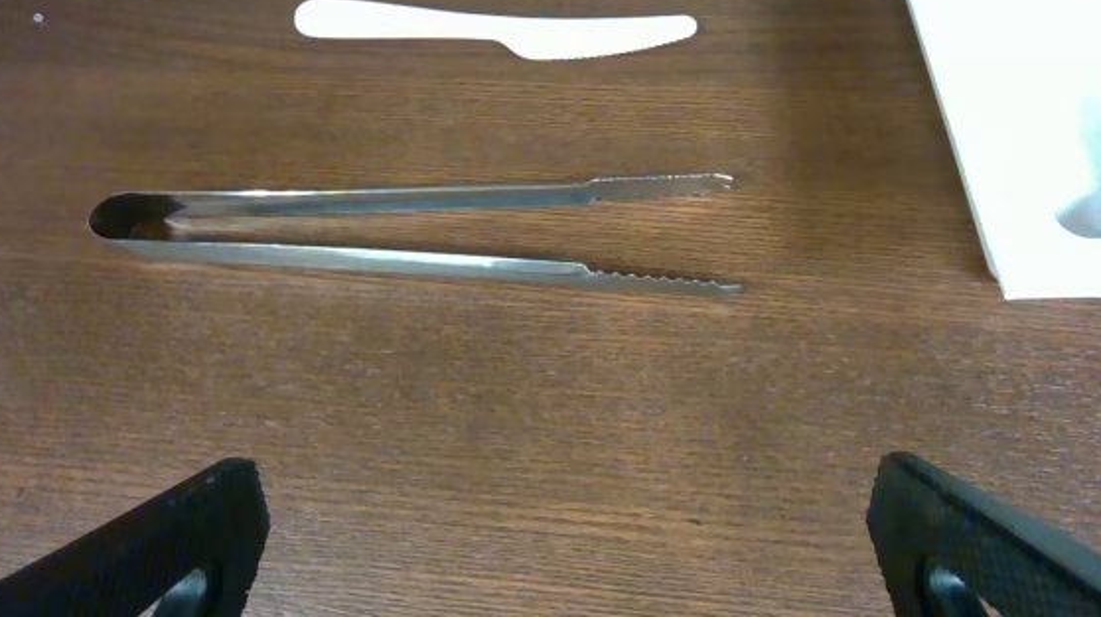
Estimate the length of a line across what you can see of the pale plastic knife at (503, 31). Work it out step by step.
Actual span: about 17.1 cm
Edges: (294, 21), (676, 41)
Span in pixels = sqrt((676 - 294)^2 + (41 - 21)^2) = 383 px
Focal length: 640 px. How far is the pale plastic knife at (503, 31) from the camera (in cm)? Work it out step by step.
Distance = focal length * actual span / span in pixels = 640 * 17.1 / 383 = 28.6 cm
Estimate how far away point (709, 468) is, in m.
0.185
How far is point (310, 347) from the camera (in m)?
0.215
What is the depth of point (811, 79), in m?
0.244
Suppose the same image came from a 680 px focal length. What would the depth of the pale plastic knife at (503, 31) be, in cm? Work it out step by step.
Distance = focal length * actual span / span in pixels = 680 * 17.1 / 383 = 30.4 cm
